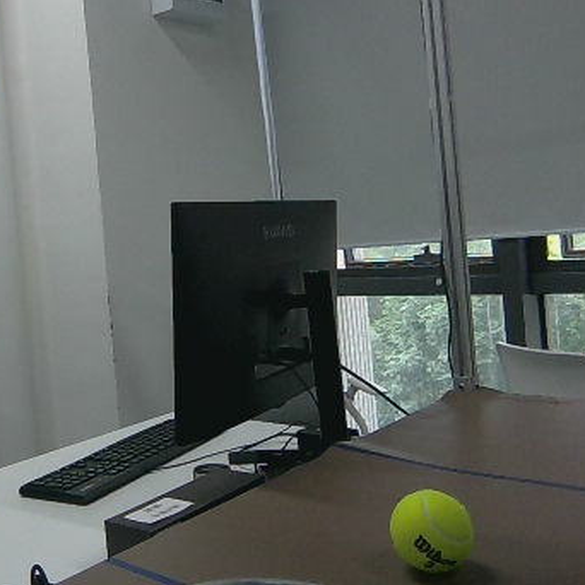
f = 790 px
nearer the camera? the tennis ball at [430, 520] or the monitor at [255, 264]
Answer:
the tennis ball
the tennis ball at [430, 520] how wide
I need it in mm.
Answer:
That'd be about 67 mm.
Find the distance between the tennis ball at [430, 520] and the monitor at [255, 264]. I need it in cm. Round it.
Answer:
About 56 cm, straight-line.
